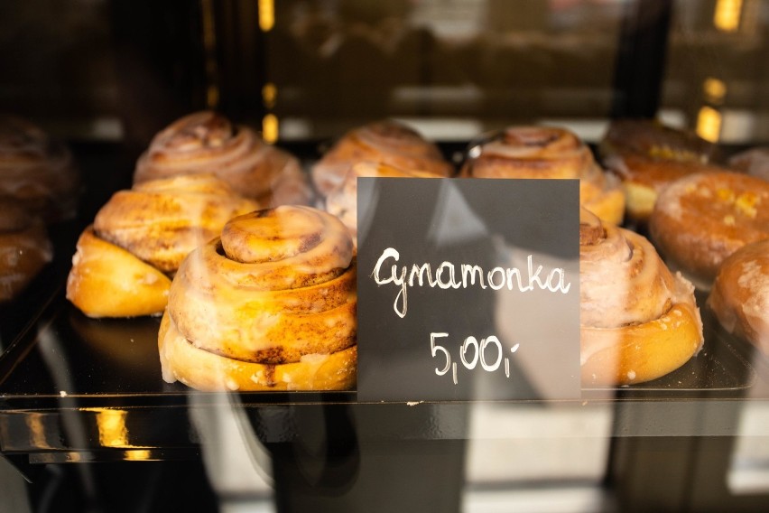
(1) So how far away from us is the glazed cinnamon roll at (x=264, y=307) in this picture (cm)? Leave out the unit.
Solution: 46.8
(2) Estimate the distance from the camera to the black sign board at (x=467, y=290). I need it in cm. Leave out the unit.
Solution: 45.1
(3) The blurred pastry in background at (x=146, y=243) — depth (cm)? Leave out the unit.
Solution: 56.0
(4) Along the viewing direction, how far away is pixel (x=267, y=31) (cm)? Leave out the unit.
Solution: 71.8
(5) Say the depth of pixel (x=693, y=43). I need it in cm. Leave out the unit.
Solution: 72.4
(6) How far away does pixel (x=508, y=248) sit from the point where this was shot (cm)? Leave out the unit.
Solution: 45.0
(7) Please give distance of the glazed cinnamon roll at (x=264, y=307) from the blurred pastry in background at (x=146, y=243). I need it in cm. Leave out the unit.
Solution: 12.1
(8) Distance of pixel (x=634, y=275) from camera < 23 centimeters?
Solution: No
